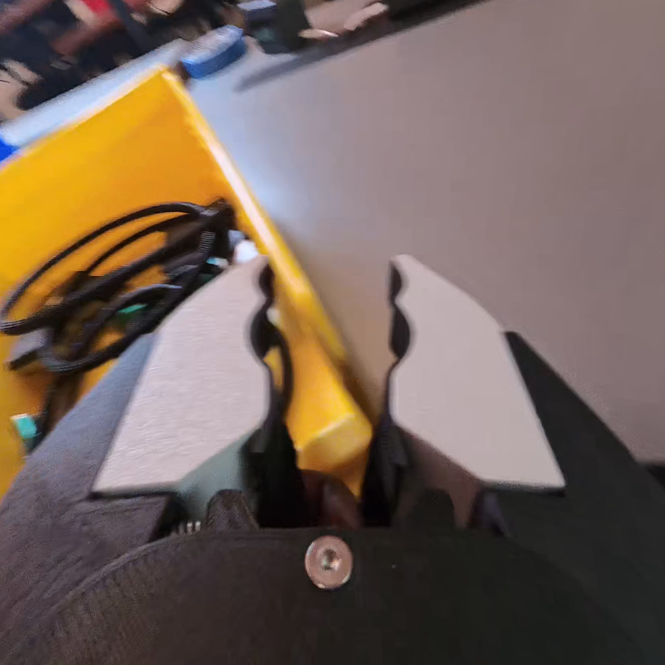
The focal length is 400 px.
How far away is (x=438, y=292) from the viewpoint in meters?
0.105

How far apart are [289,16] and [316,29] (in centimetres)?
6.2

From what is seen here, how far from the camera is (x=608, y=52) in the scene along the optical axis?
24.8 centimetres

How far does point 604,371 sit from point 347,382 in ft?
0.336

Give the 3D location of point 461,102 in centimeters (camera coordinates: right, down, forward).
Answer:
(9.7, -17.5, 28.0)

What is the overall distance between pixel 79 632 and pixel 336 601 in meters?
0.028

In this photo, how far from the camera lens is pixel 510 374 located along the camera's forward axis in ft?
0.271

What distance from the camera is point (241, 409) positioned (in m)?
0.076

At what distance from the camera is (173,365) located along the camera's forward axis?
8.5 cm

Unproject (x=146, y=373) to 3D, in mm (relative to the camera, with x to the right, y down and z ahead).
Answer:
(-39, 8, 83)

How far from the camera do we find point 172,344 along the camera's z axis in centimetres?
9.1

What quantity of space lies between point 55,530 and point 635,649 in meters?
0.073

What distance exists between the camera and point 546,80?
0.256 meters

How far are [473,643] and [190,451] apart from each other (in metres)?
0.047

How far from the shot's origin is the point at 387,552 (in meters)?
0.054

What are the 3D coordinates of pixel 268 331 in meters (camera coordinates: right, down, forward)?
(-0.017, -0.001, 0.103)

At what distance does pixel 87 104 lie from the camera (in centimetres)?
57.8

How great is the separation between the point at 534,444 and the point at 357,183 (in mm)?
243
